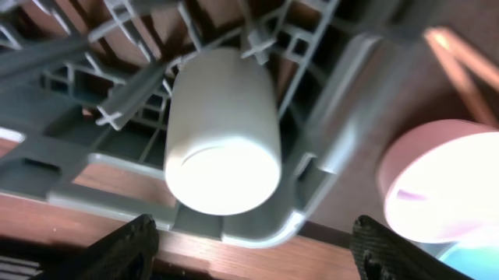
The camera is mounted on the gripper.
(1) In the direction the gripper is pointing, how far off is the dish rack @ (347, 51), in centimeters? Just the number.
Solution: 7.0
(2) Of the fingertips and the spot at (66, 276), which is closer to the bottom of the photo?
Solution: the spot at (66, 276)
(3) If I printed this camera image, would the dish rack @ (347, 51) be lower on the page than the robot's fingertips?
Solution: no
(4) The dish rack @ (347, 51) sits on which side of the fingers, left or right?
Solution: right
